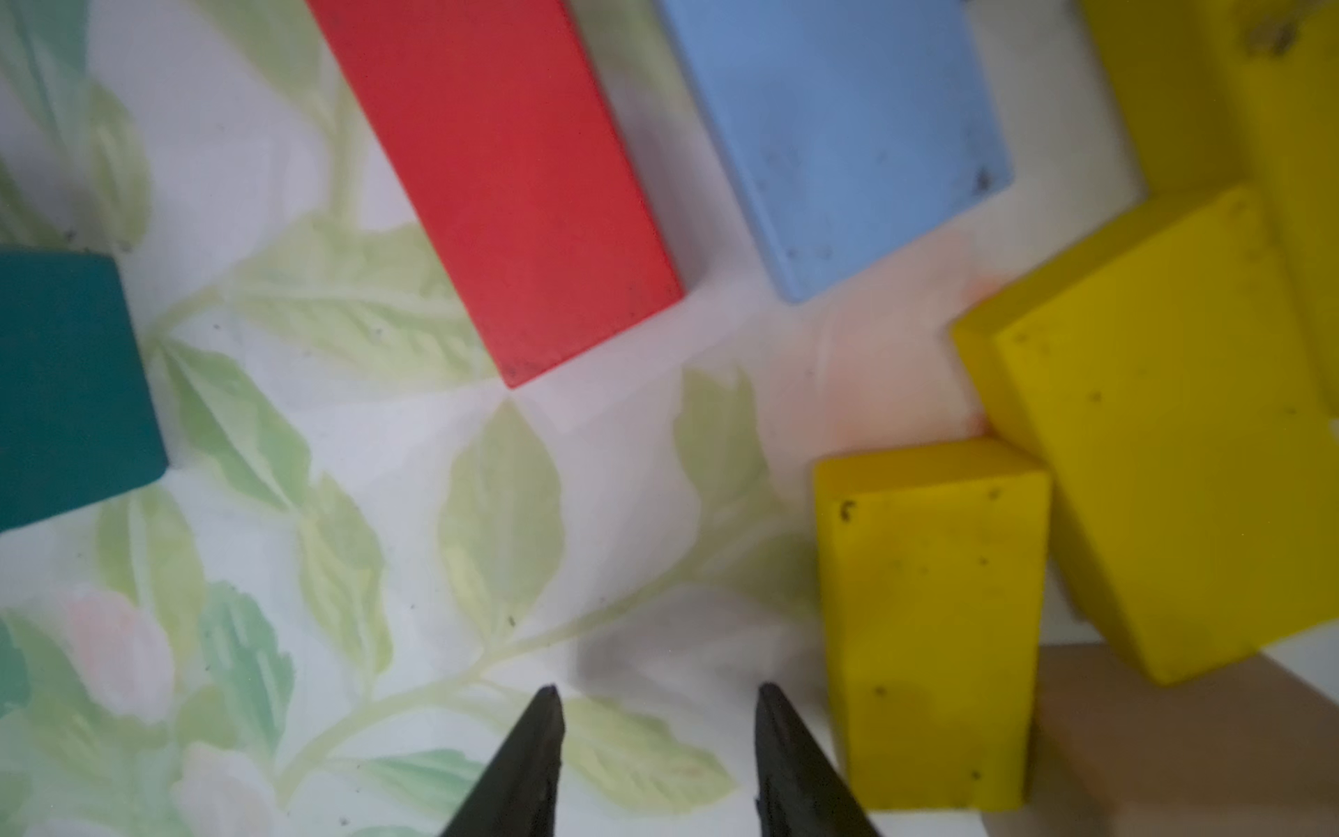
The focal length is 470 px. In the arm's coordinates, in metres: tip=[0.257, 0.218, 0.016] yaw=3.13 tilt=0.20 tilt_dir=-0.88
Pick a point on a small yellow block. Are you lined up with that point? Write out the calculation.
Small yellow block: at (932, 622)
Where the gripper would land: (665, 669)
Error right in the image ≈ 0.044 m
Error up in the image ≈ 0.031 m
Image right, in the arm's axes = (cos(yaw), sin(yaw)) = (cos(3.13), sin(3.13)) = (-1.000, 0.012)
Image up, in the arm's axes = (-sin(yaw), cos(yaw)) = (-0.012, -1.000)
Move = error right · image right + error up · image up = 0.044 · (-1.000, 0.012) + 0.031 · (-0.012, -1.000) = (-0.044, -0.030) m
New position = tip + move = (0.257, 0.218) + (-0.044, -0.030) = (0.213, 0.188) m
Length of the move = √((-0.044)² + (-0.030)²) = 0.053 m
Lined up (within 0.02 m)? 0.053 ≥ 0.02, so no
